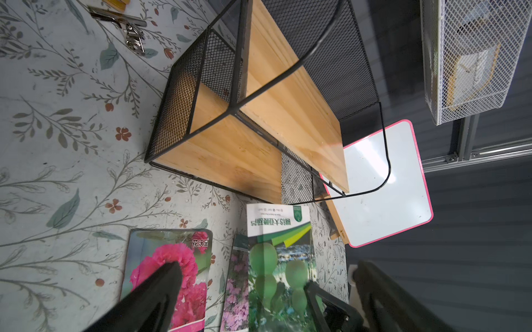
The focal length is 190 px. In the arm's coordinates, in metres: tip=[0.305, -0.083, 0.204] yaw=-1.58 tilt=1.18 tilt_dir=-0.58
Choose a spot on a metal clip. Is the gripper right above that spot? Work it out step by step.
Metal clip: pixel (128, 23)
Where the gripper would land: (127, 263)
Error right in the picture ≈ -0.076 m
Error up in the picture ≈ 0.271 m
Picture right, in the arm's axes = (cos(yaw), sin(yaw)) = (cos(-1.58), sin(-1.58)) = (-0.009, -1.000)
Picture up, in the arm's axes = (-sin(yaw), cos(yaw)) = (1.000, -0.009)
Move = error right × picture right + error up × picture up = -0.076 × (-0.009, -1.000) + 0.271 × (1.000, -0.009) = (0.272, 0.074) m
New position = tip + move = (0.305, -0.083) + (0.272, 0.074) = (0.577, -0.009) m
Length of the move = √(0.272² + 0.074²) = 0.282 m
Lined up (within 0.02 m)? 0.282 ≥ 0.02, so no
